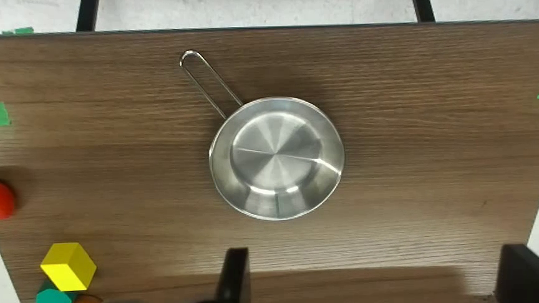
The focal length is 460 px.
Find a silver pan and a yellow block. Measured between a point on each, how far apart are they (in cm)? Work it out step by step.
Silver pan: pixel (276, 155), depth ~ 47.5 cm
Yellow block: pixel (67, 264), depth ~ 48.2 cm
Offset across the image ~ 24.7 cm
Depth offset = 48.2 - 47.5 = 0.7 cm
Straight-line distance = sqrt(offset across the image**2 + depth offset**2) = sqrt(24.7**2 + 0.7**2) = 24.7 cm
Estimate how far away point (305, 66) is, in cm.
43.5
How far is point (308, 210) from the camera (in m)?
0.490
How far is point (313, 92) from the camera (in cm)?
44.8
